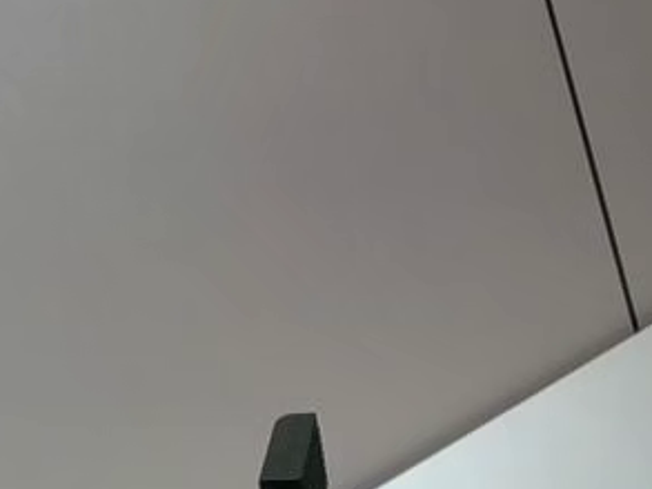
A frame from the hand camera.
[request] What depth does the camera see pixel (236,172) at? Use m.
[reply] 0.482 metres.
[request] What depth does the camera see pixel (234,87) at? Use m.
[reply] 0.470 metres.
[request] How distant is pixel (346,412) from pixel (332,125)? Use m.
[reply] 0.171 metres.
[request] What's the range from the camera to pixel (332,125)? Use m.
[reply] 0.491 metres.
